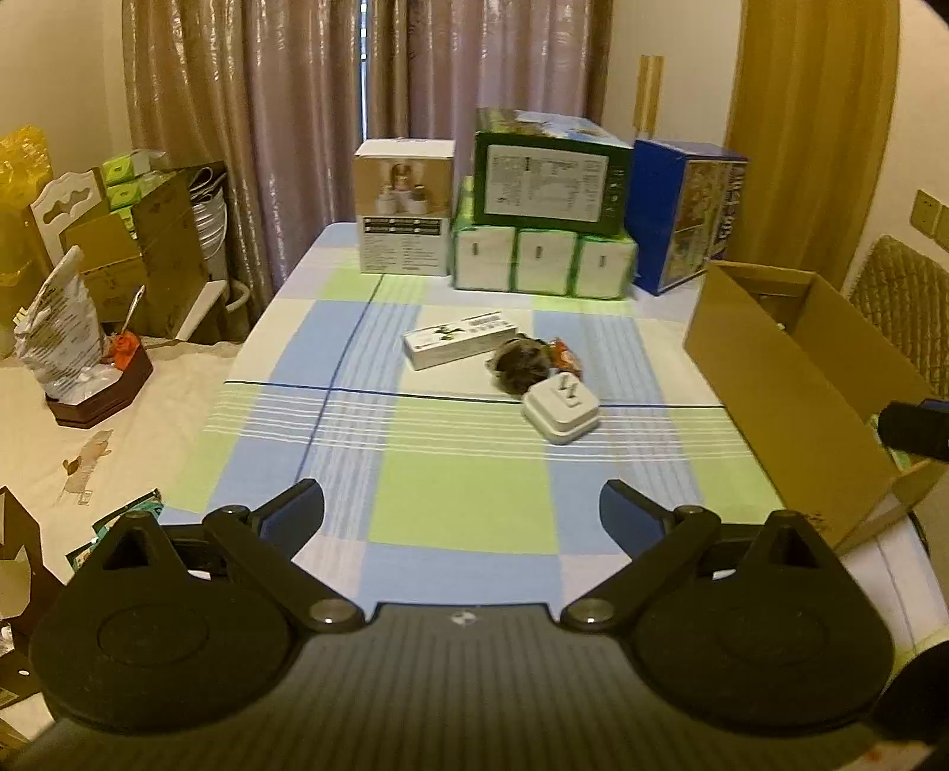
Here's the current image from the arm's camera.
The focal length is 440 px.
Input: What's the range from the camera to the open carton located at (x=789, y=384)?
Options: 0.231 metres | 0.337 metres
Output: 0.337 metres
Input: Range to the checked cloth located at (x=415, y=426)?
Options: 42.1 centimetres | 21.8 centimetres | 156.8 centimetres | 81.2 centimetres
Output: 42.1 centimetres
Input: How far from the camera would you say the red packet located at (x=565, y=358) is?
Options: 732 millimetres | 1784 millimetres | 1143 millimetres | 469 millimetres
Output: 469 millimetres
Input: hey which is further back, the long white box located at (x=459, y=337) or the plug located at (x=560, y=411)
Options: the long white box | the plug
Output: the long white box
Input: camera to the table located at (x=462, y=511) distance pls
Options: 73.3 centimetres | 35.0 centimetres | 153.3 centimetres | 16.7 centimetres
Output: 35.0 centimetres
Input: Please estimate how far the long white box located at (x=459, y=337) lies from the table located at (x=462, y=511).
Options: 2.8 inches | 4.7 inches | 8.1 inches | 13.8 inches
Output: 8.1 inches
